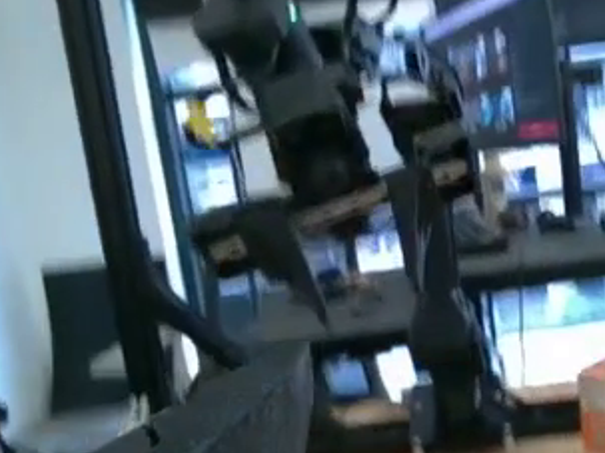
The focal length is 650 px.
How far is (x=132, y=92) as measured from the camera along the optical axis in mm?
3714

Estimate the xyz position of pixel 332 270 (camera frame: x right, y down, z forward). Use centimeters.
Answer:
(8.3, 11.4, 168.5)

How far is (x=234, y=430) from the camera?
78mm

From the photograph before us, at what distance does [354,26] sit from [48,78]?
3.536 m

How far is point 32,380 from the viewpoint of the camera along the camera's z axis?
12.485 feet

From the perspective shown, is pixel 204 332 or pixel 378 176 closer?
pixel 378 176

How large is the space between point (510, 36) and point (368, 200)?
0.899 meters

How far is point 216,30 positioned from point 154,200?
135.71 inches

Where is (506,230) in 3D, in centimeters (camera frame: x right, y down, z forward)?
(46.4, 0.8, 142.5)

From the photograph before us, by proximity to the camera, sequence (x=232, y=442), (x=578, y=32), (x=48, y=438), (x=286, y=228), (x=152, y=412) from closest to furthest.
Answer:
(x=232, y=442), (x=286, y=228), (x=152, y=412), (x=578, y=32), (x=48, y=438)

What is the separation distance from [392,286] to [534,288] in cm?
37.2

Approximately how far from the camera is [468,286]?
111.4 centimetres

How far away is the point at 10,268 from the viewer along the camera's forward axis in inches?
147.56

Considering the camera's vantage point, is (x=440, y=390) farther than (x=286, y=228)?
Yes

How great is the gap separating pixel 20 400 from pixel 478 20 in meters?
3.369

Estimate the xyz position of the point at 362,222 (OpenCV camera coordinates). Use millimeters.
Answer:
(40, -2, 424)

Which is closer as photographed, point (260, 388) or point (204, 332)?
point (260, 388)

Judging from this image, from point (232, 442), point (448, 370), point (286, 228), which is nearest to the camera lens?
point (232, 442)

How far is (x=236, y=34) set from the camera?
415 millimetres

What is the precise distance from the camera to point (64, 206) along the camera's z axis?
379.3cm

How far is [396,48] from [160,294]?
1.272 feet

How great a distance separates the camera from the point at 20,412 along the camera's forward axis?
3.769 metres

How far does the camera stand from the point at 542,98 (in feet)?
3.656
